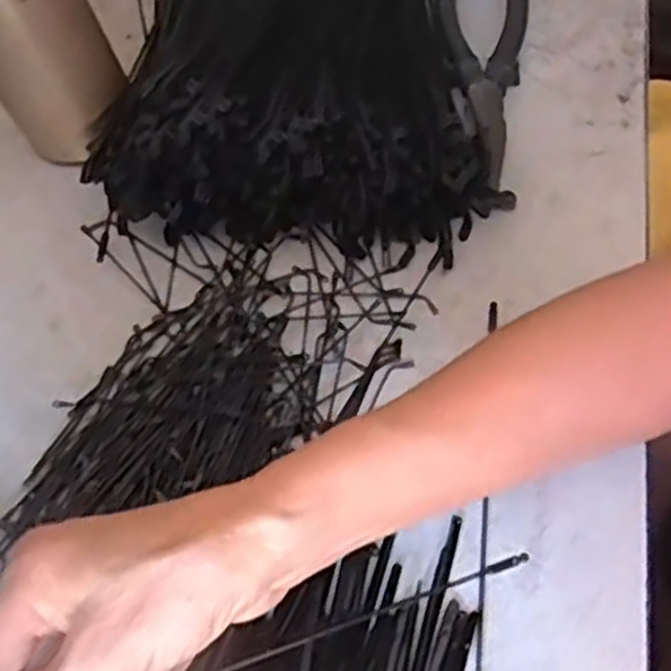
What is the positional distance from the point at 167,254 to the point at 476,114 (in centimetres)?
17.6

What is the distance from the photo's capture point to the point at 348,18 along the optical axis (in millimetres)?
454

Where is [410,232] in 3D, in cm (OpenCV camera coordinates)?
(3.9, -5.3, 42.7)

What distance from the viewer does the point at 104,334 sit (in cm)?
43.1

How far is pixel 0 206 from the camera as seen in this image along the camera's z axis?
0.481 metres

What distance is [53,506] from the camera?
38.7cm

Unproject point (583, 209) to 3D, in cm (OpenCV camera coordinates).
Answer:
(12.8, -6.5, 42.5)

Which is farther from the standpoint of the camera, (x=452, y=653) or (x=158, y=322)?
(x=158, y=322)

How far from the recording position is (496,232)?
16.72 inches

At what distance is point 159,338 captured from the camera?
425mm

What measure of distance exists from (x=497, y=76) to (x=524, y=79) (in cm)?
2.7

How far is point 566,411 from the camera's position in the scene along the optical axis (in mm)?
304

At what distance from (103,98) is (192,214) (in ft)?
0.336

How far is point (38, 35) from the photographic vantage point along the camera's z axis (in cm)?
41.6

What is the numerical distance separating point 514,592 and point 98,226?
10.92 inches

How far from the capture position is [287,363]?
404mm

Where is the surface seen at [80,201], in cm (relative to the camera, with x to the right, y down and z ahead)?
(-13.5, -7.3, 47.2)

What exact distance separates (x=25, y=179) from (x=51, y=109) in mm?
52

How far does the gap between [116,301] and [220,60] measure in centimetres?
13.2
